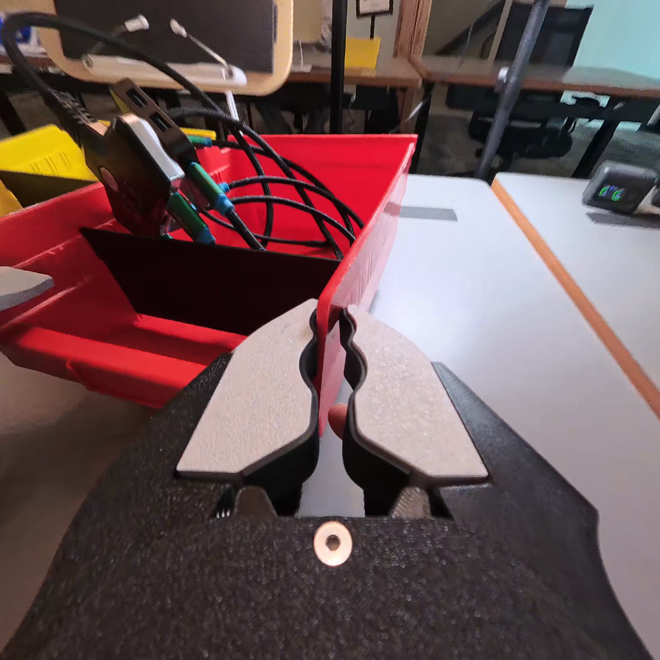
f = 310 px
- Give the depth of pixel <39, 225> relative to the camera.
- 19.8 centimeters
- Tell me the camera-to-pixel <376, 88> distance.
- 141.0 centimeters
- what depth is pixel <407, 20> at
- 194.1 centimeters
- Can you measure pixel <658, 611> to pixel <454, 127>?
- 428.6 centimeters
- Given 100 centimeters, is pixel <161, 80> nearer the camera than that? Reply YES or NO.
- YES
